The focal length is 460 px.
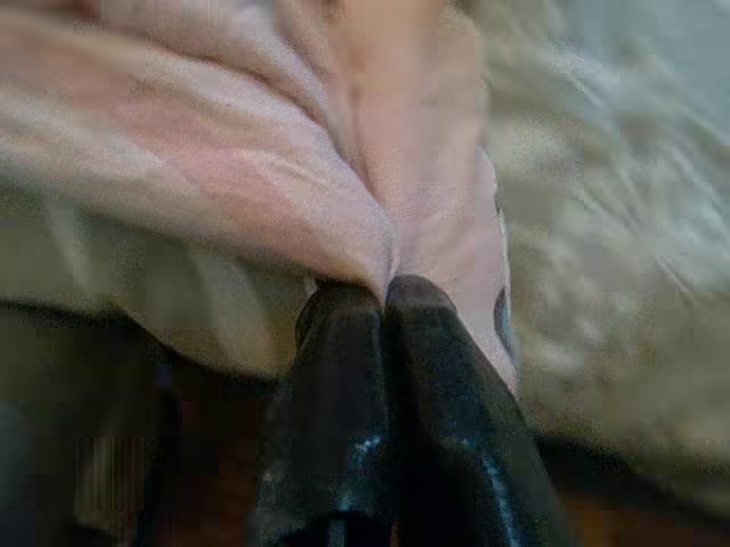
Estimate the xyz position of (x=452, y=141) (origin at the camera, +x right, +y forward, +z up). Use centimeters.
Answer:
(2.8, 14.1, 4.0)

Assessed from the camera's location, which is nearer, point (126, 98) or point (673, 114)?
point (126, 98)

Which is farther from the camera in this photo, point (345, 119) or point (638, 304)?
point (638, 304)

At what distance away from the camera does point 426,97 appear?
5.44 inches

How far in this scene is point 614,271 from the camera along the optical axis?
0.17 metres

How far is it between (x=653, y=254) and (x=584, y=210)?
3.4 cm

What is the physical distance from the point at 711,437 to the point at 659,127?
0.463 feet

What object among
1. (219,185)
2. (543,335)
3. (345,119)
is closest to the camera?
(219,185)

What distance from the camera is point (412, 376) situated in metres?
0.06

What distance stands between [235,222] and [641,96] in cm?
18.0

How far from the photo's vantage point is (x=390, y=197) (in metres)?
0.11

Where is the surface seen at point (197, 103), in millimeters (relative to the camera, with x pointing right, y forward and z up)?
(-31, 85, 31)

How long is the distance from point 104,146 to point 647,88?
0.654ft

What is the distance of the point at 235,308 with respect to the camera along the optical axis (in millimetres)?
120

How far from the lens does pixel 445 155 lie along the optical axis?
13.4 centimetres

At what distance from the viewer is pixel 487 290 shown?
0.14 meters

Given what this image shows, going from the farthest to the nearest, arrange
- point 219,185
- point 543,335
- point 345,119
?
point 543,335, point 345,119, point 219,185

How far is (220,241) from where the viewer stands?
8.5cm

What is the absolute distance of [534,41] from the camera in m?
0.17

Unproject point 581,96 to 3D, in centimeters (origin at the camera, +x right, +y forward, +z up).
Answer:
(8.5, 17.4, 6.8)

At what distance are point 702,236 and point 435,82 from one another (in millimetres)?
127

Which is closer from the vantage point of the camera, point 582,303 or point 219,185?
point 219,185

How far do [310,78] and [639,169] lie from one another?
0.14 meters
